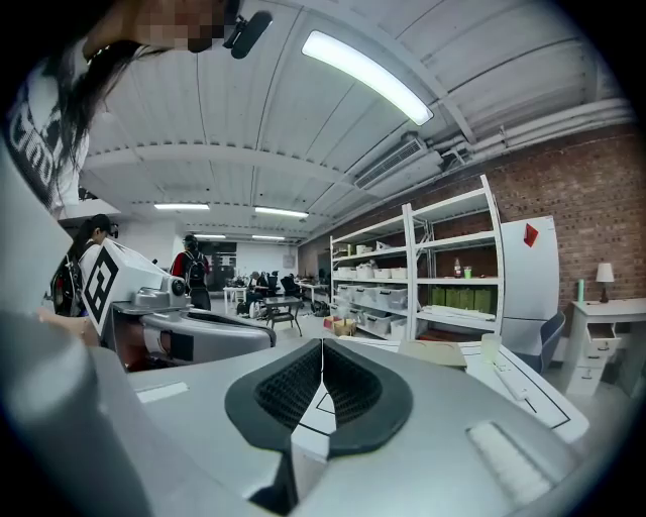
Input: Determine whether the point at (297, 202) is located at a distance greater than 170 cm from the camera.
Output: Yes.
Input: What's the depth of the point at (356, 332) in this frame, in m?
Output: 2.610 m.
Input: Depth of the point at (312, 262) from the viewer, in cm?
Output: 546.6 cm.
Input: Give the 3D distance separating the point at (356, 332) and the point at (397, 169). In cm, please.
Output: 279.6 cm.
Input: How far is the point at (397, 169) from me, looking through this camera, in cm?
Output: 191.8 cm.
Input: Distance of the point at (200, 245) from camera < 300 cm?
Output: No.
